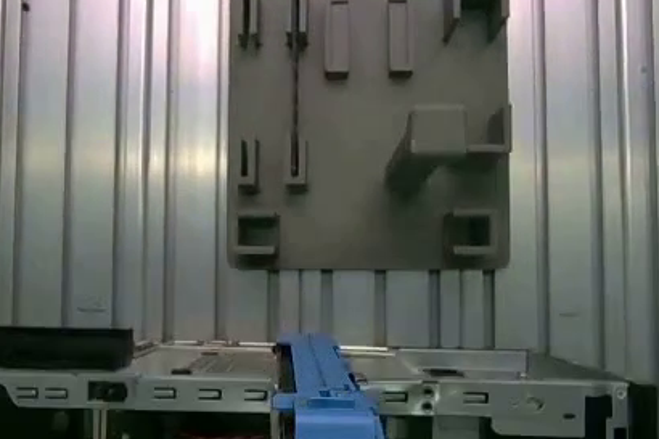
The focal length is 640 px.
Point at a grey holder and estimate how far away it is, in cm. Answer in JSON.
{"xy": [370, 110], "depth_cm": 47.5}
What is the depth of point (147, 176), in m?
0.494
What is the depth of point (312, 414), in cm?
13.8
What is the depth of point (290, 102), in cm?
47.9
